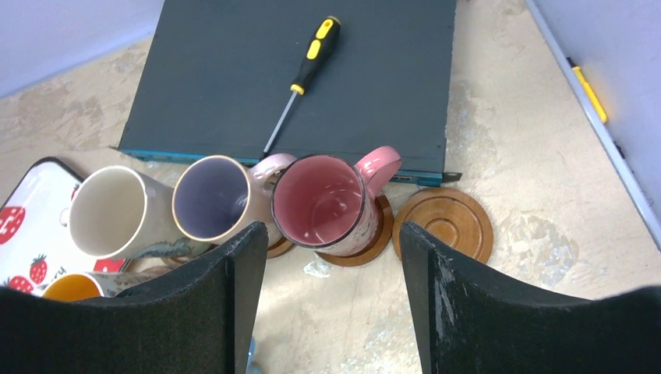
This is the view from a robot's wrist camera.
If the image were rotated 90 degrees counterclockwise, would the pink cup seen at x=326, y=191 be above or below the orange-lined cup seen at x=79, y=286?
above
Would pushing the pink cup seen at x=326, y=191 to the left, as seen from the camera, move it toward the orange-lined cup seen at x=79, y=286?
yes
